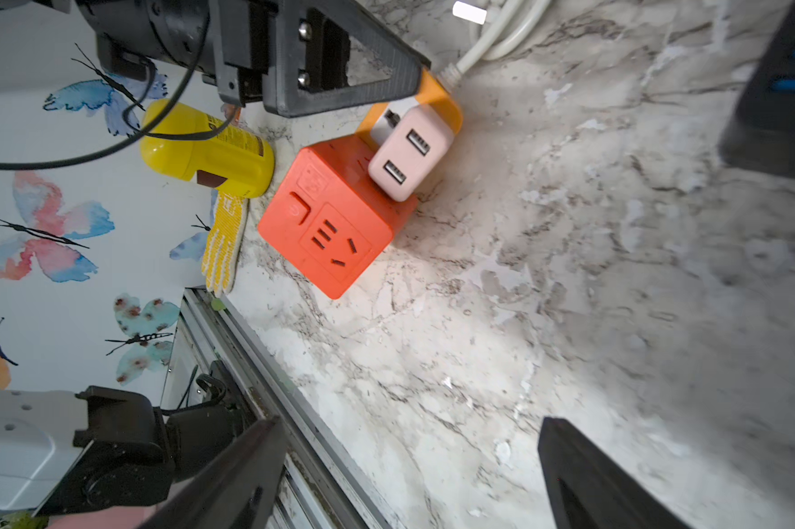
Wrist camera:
Which way and how far, horizontally and vertically, to line the fingers up with the red cube @ (328, 223)? Answer in a sentence. The offset is 40 millimetres to the left and 36 millimetres up.
Right or left: which way to slide the gripper toward the yellow socket @ (442, 100)? Tell me briefly. Right, I think.
Along the gripper's pointing direction, would the pink plug @ (410, 156) lie beyond a 150 millimetres advance? no
Determine the axial distance between the fingertips and the yellow socket @ (442, 100). Answer in a sentence. The yellow socket @ (442, 100) is 134 millimetres ahead.
Let me know the depth of the red cube @ (328, 223). Tell me briefly. 158 millimetres from the camera.
Move the jaws to point at the pink plug @ (410, 156): how far each way? Answer in a sentence. Translate 3 millimetres to the right and 67 millimetres up.
